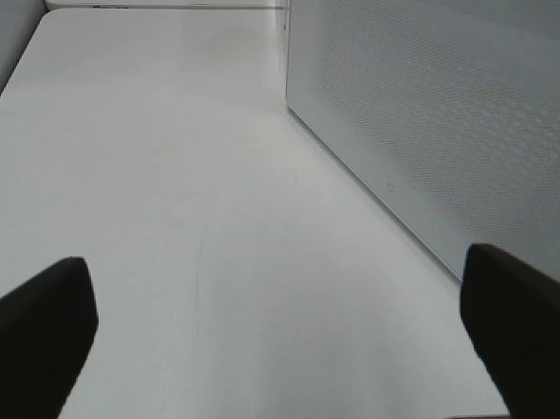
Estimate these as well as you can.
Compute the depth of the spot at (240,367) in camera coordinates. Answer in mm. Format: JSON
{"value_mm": 354}

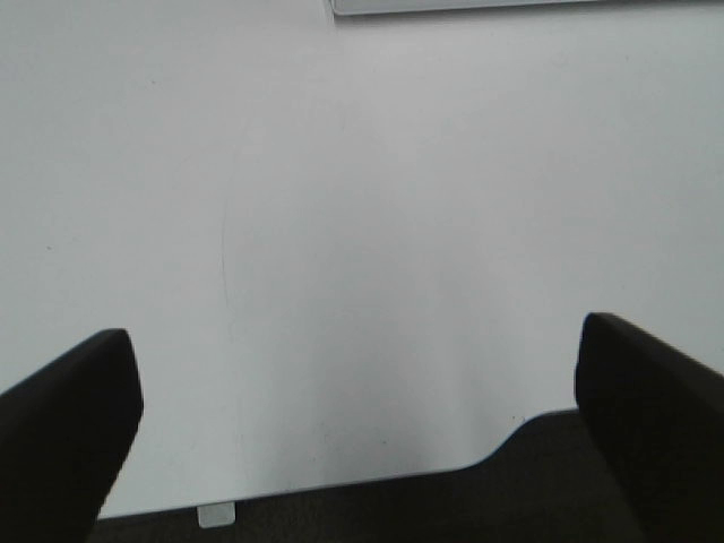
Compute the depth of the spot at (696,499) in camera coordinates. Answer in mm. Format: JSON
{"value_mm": 88}

